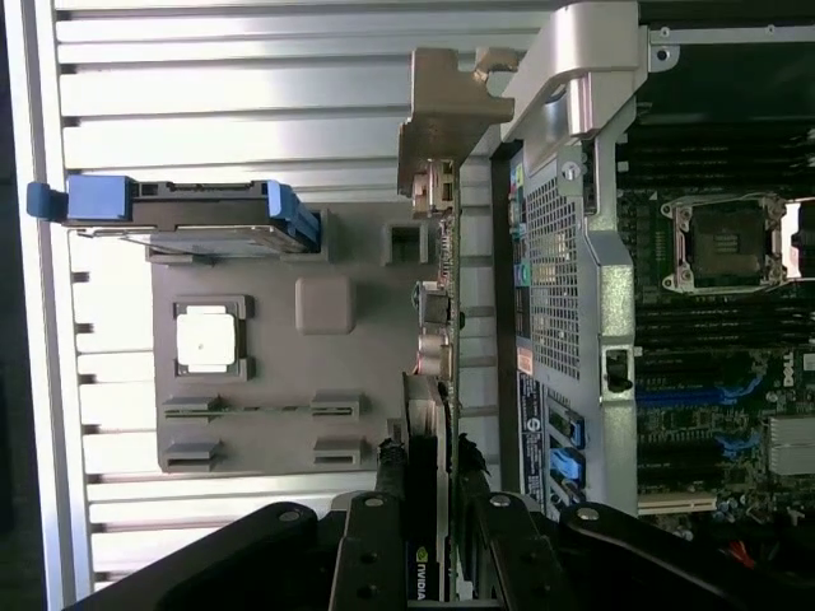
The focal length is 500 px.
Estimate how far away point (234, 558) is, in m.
0.09
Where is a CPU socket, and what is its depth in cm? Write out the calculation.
Location: (726, 234)
Edges: (674, 244), (781, 243)
Size in the image = √((781 - 674)² + (244 - 243)²) = 107 px
Actual size ≈ 8.2 cm
Depth = focal length · actual size / size in the image = 500 · 8.2 / 107 = 38.3 cm
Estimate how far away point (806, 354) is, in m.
0.39
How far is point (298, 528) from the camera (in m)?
0.09
